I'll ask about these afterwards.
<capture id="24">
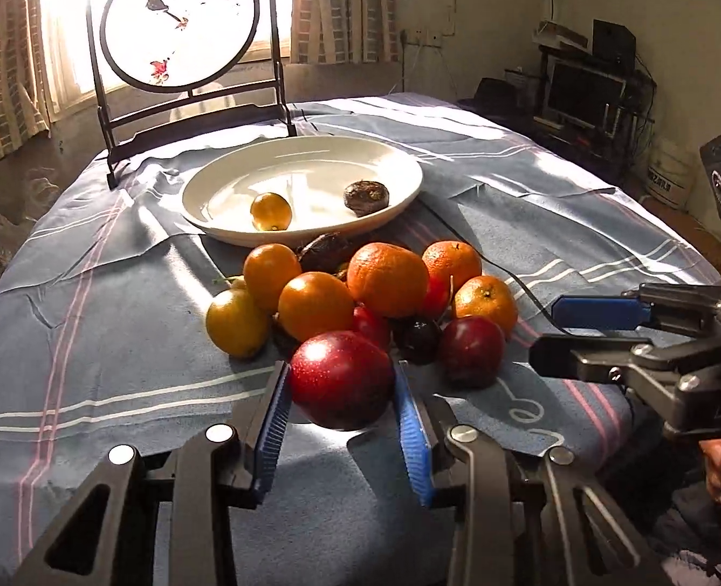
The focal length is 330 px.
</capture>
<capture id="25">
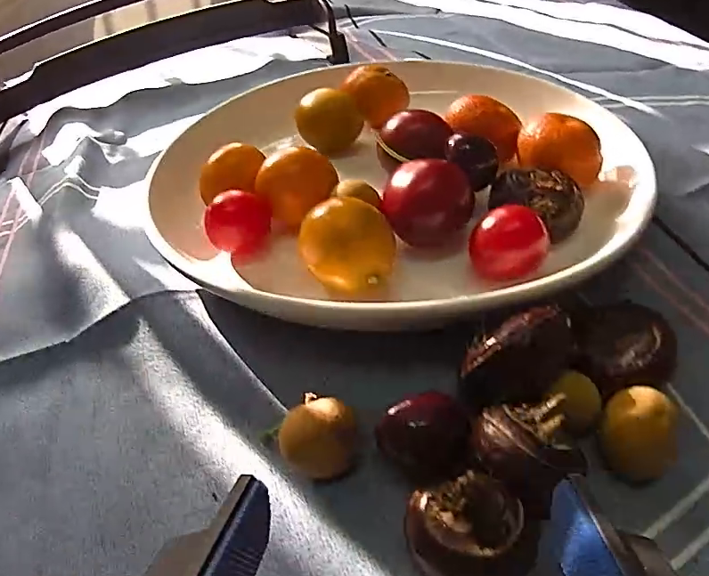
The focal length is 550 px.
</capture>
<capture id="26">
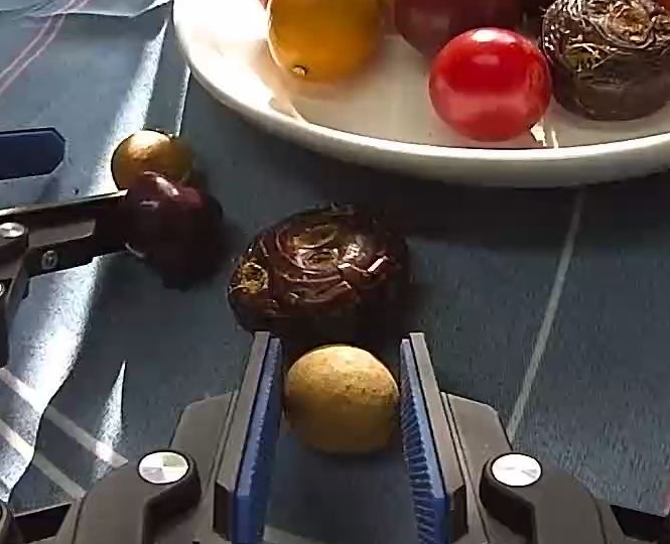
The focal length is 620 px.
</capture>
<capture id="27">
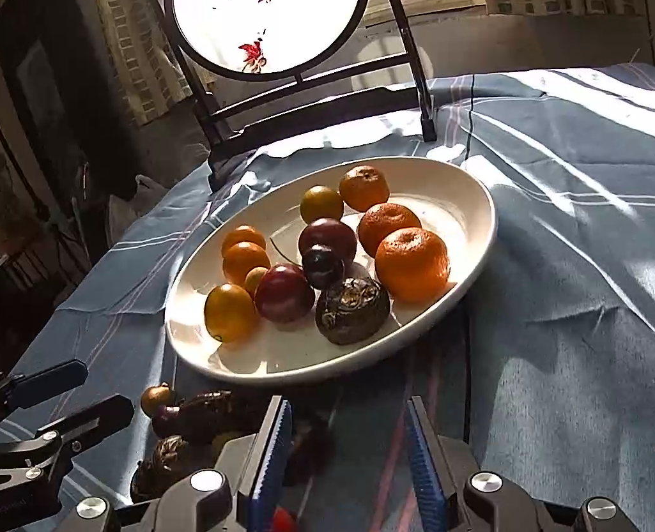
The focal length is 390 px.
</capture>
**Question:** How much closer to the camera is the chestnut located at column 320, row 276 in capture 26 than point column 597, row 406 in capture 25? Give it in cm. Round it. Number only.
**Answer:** 3

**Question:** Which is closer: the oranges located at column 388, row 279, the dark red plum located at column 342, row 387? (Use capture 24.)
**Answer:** dark red plum

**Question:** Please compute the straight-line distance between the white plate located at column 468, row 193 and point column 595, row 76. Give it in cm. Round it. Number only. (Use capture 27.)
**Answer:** 52

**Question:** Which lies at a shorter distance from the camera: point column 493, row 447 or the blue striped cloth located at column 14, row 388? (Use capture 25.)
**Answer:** point column 493, row 447

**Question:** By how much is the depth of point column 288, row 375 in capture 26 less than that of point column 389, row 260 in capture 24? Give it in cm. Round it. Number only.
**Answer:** 4

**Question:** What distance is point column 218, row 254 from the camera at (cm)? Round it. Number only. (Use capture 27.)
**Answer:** 36

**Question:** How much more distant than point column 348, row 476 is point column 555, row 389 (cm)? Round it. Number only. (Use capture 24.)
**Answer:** 3

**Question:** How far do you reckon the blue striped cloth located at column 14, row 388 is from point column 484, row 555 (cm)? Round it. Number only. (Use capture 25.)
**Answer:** 21

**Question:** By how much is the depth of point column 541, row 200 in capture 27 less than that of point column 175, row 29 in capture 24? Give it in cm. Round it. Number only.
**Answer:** 9

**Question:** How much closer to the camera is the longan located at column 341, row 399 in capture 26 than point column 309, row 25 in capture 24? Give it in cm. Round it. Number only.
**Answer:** 77

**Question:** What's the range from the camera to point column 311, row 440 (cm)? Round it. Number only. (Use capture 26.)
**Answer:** 13

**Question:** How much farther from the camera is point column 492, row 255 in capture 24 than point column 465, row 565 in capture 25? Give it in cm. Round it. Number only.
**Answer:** 14

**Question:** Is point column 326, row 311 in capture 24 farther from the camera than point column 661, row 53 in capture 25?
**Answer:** No

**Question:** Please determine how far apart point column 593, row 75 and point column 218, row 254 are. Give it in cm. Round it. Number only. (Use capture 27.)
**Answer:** 68

